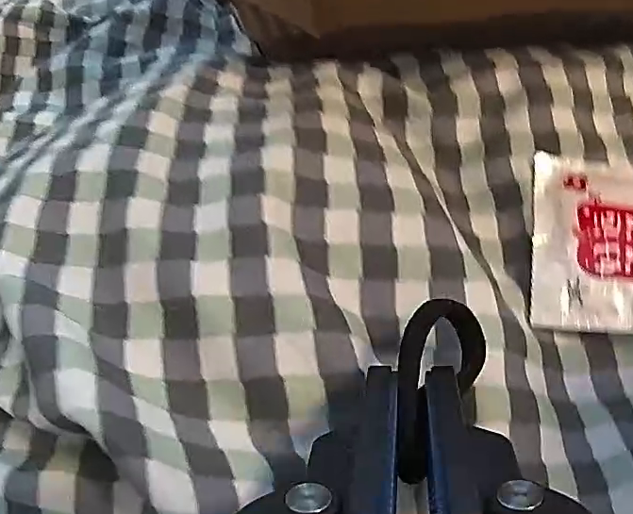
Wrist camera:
distance from camera to the point at (470, 303)	0.146 meters
the point at (171, 364)/the point at (478, 97) farther from lens	The point at (478, 97)
further back: the point at (387, 117) or the point at (524, 460)	The point at (387, 117)
depth to the point at (523, 108)	0.194 meters
the point at (387, 117) distance from the point at (171, 364)	0.119 meters
depth reading for the point at (376, 113)	0.200 meters
